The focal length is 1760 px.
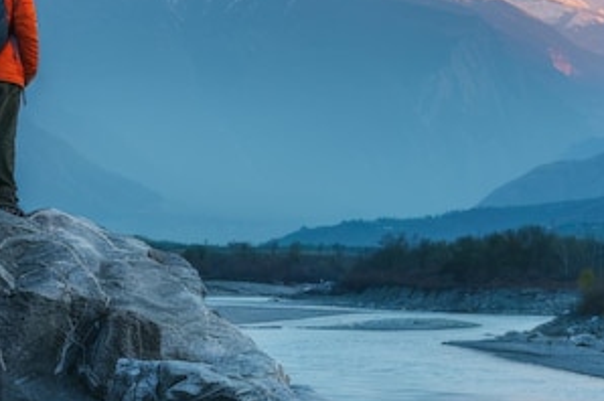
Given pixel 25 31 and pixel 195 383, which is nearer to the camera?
pixel 195 383

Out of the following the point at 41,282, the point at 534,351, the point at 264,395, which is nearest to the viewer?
the point at 264,395

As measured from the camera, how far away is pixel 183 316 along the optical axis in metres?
14.5

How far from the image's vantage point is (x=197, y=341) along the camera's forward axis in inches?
561

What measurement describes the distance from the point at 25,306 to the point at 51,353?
0.42 metres

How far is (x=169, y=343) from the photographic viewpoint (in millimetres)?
14077

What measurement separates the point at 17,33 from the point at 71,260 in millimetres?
2665

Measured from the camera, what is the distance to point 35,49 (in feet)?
53.9

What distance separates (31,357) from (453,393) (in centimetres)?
4008

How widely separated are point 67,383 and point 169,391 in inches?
78.2

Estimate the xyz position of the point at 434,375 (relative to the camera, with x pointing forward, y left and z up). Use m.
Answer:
(61.39, -4.59, -6.07)

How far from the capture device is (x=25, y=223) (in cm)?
1528

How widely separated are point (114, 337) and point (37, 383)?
0.69 m

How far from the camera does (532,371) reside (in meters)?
64.3

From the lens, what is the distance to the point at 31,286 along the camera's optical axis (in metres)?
14.1

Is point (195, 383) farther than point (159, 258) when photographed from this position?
No

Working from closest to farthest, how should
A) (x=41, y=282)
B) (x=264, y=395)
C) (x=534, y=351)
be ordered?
(x=264, y=395) → (x=41, y=282) → (x=534, y=351)

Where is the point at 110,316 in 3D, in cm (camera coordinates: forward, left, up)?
(1388, 151, -92)

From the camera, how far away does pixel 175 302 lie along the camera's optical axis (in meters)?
14.7

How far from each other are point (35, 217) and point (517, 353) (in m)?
59.9

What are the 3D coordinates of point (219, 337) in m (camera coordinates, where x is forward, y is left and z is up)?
(14.51, 0.67, -1.12)

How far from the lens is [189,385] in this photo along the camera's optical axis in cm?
1201

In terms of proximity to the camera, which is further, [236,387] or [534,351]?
[534,351]
